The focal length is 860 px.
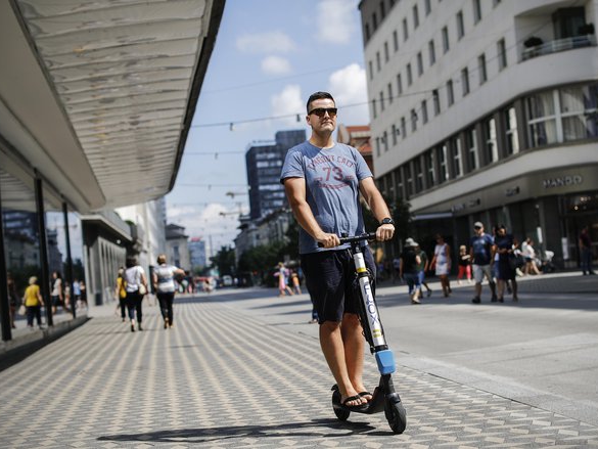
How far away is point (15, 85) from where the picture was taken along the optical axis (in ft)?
45.3

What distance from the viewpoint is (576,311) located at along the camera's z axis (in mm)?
13741

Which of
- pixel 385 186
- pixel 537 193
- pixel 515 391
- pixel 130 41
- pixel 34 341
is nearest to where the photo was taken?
pixel 515 391

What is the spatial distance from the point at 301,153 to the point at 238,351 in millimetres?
6906

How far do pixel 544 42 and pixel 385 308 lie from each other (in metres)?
19.6

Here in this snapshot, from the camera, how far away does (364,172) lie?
569 centimetres

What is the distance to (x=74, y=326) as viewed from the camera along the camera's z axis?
25.5 meters

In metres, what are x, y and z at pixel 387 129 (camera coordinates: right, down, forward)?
(6.13, -6.55, 59.48)

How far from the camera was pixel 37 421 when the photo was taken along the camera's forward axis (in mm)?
6781

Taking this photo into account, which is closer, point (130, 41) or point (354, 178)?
point (354, 178)

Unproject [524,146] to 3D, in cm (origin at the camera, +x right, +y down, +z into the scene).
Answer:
(949, -326, 3621)

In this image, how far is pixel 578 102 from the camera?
114 feet

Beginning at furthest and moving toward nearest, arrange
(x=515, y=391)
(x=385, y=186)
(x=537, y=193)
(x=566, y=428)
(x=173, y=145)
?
(x=385, y=186)
(x=537, y=193)
(x=173, y=145)
(x=515, y=391)
(x=566, y=428)

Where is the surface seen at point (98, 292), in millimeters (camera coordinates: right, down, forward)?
(-12051, 4059, 52215)

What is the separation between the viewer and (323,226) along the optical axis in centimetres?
544

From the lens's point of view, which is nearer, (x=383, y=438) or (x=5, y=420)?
(x=383, y=438)

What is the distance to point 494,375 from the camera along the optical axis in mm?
7378

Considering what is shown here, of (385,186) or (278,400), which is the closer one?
(278,400)

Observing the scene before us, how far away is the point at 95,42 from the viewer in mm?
12020

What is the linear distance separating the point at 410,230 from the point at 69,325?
25.2 metres

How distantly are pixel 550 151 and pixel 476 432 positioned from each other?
31.8 m

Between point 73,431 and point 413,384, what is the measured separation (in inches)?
110

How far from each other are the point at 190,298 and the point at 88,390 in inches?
2175
